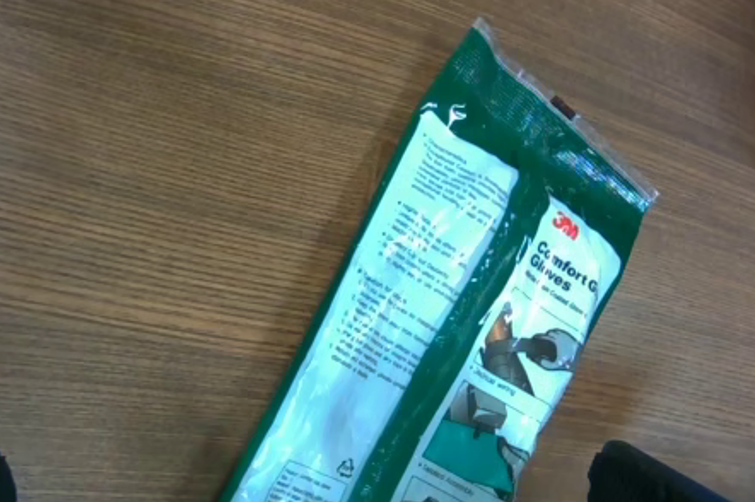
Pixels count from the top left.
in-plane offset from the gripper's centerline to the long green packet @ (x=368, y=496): Right: 0.027 m; down: 0.107 m.
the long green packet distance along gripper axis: 0.094 m.
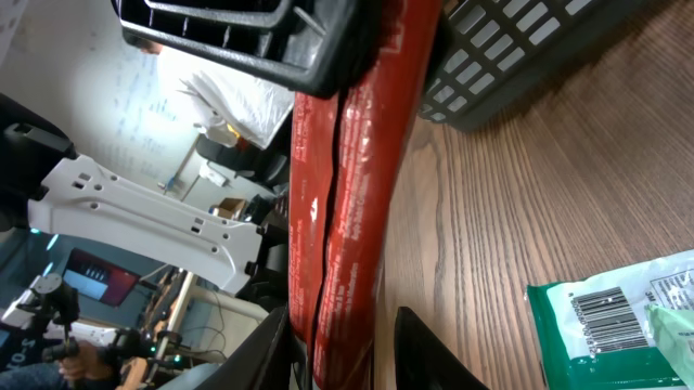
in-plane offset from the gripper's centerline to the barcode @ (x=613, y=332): Right: 0.168 m; down: 0.097 m.
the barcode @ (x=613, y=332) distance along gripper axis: 0.092 m.
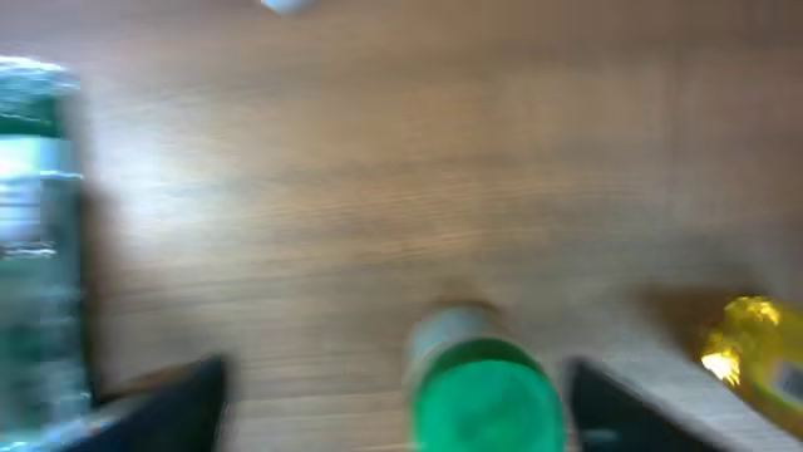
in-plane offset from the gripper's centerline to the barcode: Right: 0.184 m; down: 0.071 m.
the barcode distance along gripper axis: 0.073 m.
